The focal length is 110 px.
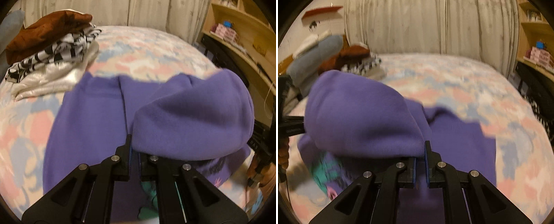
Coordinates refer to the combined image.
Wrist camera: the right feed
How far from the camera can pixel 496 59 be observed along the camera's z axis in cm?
94.9

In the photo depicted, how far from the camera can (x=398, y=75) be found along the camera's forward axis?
25.76 inches

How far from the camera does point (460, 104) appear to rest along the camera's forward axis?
41.6 centimetres

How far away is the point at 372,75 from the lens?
505 mm

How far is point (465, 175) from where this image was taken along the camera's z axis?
0.065 metres

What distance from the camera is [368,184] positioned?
0.182 feet

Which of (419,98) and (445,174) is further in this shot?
(419,98)

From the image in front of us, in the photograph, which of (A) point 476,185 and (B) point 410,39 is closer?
(A) point 476,185

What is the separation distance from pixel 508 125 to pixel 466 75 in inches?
18.50

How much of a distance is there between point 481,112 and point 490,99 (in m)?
0.144

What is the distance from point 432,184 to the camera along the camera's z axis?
0.210 feet

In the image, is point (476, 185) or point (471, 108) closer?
point (476, 185)

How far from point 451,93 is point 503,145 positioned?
12.90 inches

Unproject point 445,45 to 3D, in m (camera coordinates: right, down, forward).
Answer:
(0.398, -0.897, 1.196)

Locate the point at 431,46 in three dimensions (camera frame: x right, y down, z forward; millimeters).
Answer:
(212, -901, 1249)

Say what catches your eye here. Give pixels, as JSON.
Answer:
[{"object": "bluish pillow", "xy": [315, 55]}]

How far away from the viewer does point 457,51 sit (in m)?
1.199

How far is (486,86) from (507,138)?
1.299ft
